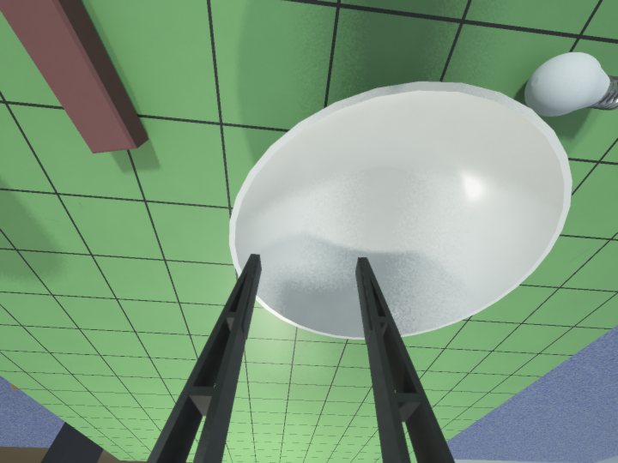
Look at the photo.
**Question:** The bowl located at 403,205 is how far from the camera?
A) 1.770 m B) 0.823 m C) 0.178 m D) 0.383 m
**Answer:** C

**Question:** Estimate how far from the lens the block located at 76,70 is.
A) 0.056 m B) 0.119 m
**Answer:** B

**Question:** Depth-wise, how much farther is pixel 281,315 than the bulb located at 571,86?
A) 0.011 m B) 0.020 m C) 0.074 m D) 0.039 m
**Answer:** C

